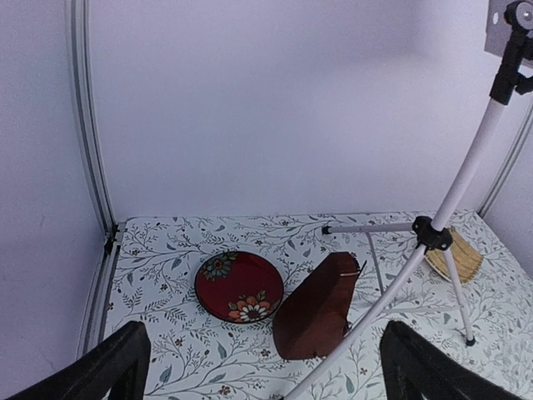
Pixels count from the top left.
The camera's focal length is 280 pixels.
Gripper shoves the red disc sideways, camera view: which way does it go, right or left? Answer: left
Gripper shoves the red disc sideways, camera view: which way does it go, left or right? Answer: left
